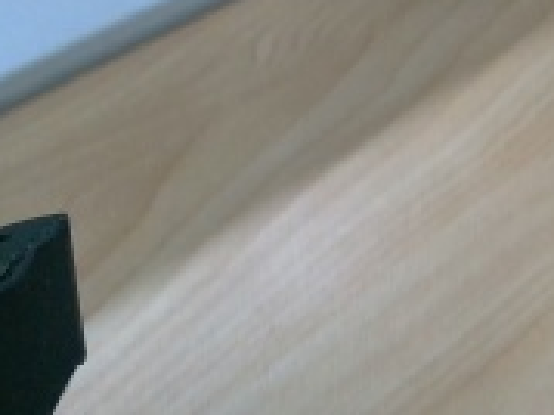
If I'm looking through this camera, how far away is point (317, 193)?
A. 218 millimeters
B. 53 millimeters
C. 26 millimeters
D. 107 millimeters
Answer: A
Can you tell how far point (174, 404) is from the camera?
A. 171 millimeters
B. 80 millimeters
Answer: A
Kindly provide the distance between point (246, 342) and point (246, 171).
A. 33 millimeters
B. 63 millimeters
Answer: B
